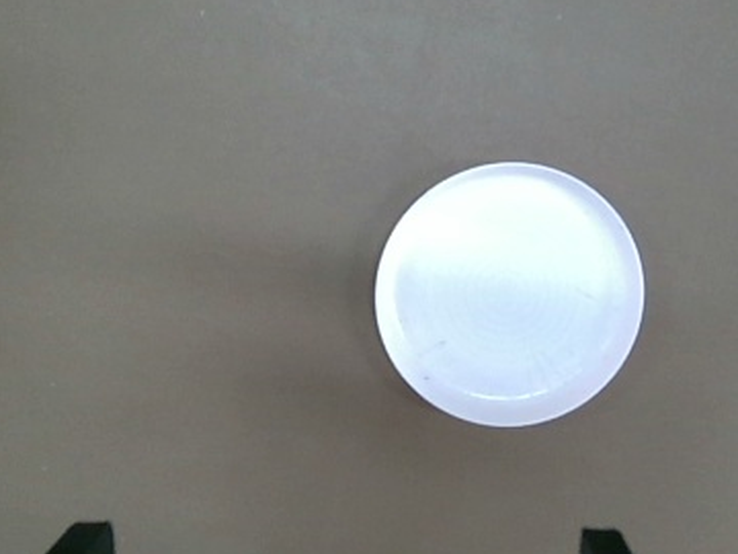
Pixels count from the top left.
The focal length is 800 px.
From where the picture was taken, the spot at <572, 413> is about 57cm away.
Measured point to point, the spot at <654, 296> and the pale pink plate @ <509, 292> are 10cm apart.
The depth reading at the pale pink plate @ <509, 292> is 55cm.
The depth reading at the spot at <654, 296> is 55cm.
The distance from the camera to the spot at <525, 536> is 59cm.
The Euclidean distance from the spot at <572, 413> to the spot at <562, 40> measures 26cm.
